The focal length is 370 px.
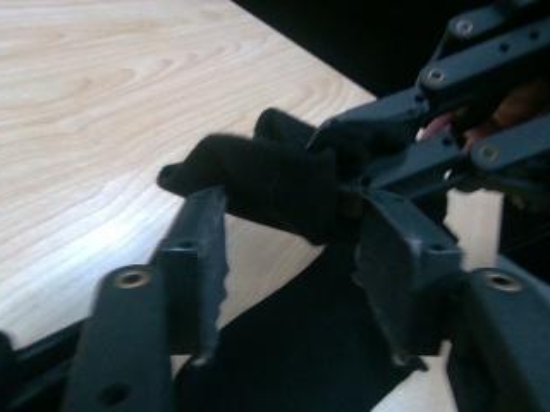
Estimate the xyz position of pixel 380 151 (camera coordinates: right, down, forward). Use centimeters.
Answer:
(3.0, -1.5, 10.7)

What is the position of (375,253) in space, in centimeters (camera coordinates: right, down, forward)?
(2.3, 1.1, 8.8)

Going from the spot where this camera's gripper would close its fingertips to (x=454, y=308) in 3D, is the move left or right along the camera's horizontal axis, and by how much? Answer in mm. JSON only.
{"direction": "right", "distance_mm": 28}

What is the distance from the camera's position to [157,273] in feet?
0.24

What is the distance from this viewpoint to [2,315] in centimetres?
15.4

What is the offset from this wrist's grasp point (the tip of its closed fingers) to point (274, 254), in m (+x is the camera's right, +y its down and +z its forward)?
(-0.006, 0.024, 0.125)

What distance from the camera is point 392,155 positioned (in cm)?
10.8

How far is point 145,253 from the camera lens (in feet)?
0.66

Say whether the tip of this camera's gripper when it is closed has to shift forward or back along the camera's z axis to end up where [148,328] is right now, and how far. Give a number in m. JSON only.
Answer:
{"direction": "back", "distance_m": 0.054}

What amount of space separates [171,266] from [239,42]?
43.1cm

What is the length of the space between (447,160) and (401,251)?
0.06 meters

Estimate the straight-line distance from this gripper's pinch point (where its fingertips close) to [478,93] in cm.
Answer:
8.2

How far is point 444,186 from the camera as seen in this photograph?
121 mm

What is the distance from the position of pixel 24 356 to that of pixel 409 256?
7.1cm

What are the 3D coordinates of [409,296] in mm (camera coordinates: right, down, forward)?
(26, 17, 73)

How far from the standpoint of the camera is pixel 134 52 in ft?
1.12

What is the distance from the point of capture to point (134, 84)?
1.002 ft

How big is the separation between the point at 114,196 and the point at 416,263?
0.19 m

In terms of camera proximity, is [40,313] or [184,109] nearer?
[40,313]

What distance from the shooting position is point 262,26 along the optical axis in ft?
1.70

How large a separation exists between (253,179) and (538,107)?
0.362ft

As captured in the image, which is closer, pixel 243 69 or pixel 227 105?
pixel 227 105

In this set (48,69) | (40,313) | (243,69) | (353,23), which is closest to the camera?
(40,313)

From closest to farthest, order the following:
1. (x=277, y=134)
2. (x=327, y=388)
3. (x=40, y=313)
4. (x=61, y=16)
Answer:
1. (x=277, y=134)
2. (x=40, y=313)
3. (x=327, y=388)
4. (x=61, y=16)

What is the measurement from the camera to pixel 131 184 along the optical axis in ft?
0.76

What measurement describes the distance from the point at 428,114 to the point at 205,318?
10.1 centimetres

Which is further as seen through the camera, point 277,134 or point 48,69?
point 48,69
